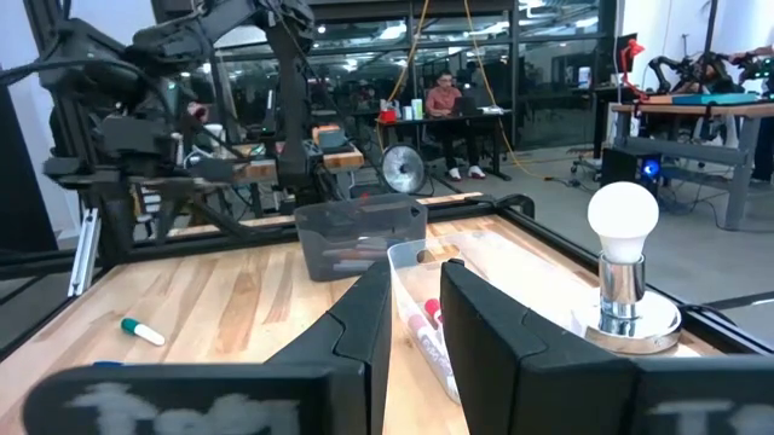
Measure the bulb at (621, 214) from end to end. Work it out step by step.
Real span ≈ 7.2 cm
Edges: (603, 253), (637, 184)
Apparent span = sqrt((637 - 603)^2 + (253 - 184)^2) = 77 px
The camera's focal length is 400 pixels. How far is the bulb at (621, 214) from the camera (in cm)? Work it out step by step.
Depth = focal length * real span / apparent span = 400 * 7.2 / 77 = 37.4 cm
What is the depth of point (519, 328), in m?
0.068
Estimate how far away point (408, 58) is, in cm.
388.6
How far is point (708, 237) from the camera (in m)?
2.672
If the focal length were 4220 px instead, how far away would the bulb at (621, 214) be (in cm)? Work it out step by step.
Depth = focal length * real span / apparent span = 4220 * 7.2 / 77 = 394.6 cm
